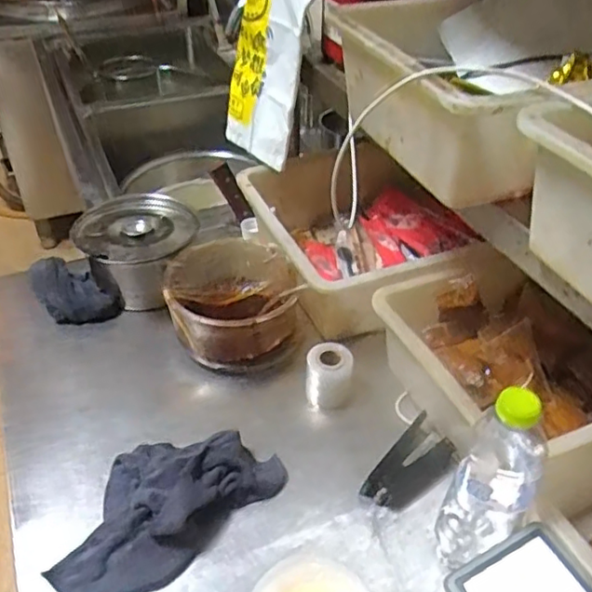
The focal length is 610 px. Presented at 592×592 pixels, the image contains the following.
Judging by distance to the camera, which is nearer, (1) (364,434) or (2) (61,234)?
(1) (364,434)

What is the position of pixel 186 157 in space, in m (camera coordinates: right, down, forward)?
(-0.266, -0.337, 1.492)

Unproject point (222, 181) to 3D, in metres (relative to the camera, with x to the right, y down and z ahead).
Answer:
(-0.121, -0.191, 1.017)

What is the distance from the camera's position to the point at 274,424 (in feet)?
2.40

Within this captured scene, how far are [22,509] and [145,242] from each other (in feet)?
1.23

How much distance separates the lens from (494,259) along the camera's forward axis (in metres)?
0.79

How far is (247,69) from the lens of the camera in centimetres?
92.7

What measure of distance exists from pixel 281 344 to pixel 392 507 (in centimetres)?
25.9

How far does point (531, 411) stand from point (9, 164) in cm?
246.1

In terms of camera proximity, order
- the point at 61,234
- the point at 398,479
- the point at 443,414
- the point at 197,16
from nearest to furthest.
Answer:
the point at 398,479
the point at 443,414
the point at 197,16
the point at 61,234

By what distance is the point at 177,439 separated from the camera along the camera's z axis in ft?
2.36

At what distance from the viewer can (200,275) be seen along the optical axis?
855mm

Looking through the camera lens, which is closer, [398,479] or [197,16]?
[398,479]

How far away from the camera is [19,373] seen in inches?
31.09

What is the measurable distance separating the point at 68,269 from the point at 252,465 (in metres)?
0.42

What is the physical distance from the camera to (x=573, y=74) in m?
0.51

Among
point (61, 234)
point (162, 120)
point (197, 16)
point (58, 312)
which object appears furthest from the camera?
point (61, 234)

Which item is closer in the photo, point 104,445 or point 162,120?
point 104,445

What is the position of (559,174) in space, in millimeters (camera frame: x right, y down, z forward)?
(194, -89, 449)

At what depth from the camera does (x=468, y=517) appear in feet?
1.99

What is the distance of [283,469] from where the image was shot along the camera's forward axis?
2.222ft

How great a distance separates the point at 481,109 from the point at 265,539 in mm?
454

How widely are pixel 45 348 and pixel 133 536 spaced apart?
0.33 meters
